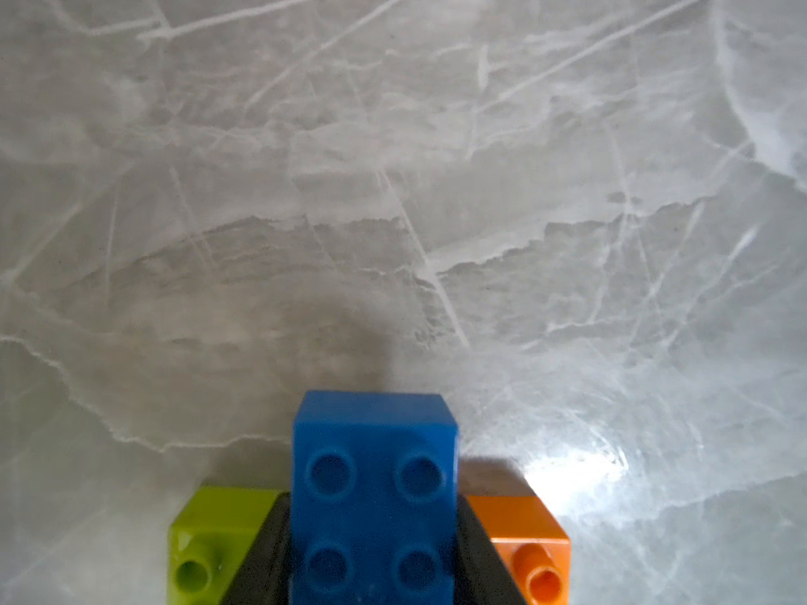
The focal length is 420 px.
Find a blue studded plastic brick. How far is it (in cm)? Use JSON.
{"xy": [373, 444], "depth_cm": 7.7}
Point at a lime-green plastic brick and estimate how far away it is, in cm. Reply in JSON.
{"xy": [210, 538], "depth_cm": 10.1}
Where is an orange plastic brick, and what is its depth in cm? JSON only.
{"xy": [523, 527], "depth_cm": 10.4}
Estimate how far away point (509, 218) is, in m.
0.116
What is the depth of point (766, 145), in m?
0.116
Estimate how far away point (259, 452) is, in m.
0.118
